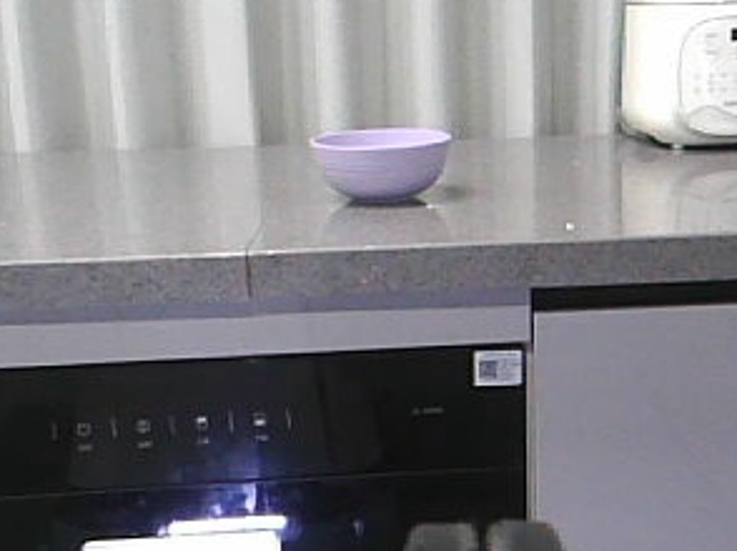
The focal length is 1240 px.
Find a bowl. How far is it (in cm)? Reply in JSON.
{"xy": [389, 161], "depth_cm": 111.3}
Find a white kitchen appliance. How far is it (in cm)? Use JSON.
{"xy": [718, 16], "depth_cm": 137.2}
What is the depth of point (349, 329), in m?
1.002
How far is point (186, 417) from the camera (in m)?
1.013
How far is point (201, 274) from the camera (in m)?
0.969
